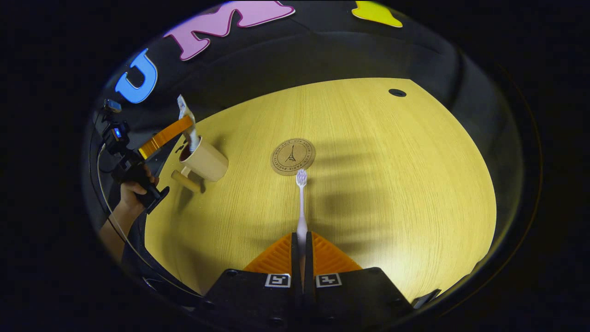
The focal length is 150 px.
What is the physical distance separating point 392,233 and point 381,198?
0.061m

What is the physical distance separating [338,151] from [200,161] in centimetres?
26.4

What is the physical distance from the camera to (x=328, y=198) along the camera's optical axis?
0.704 ft

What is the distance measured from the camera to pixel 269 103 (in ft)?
1.416

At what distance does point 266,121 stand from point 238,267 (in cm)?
38.7

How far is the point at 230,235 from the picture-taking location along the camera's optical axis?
225mm

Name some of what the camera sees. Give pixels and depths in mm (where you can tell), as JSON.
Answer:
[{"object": "round coaster", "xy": [292, 157], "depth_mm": 278}, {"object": "pale toothbrush", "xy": [301, 203]}, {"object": "beige cup", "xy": [206, 160], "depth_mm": 261}, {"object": "wooden table", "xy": [392, 175], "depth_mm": 199}]

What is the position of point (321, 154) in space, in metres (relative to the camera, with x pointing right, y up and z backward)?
(0.046, 0.033, -0.262)

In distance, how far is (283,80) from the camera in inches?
16.27

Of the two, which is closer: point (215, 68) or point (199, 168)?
point (199, 168)

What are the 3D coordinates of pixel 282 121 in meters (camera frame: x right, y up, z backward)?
(-0.034, 0.141, -0.355)

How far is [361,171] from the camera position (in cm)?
22.1

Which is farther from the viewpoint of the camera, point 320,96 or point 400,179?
point 320,96

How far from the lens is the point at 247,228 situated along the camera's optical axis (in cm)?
22.5

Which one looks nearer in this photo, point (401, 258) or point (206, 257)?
point (401, 258)

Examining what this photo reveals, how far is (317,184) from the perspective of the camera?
23.3 cm

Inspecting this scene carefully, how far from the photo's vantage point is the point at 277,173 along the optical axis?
0.268 m

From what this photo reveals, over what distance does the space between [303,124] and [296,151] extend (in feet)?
0.293
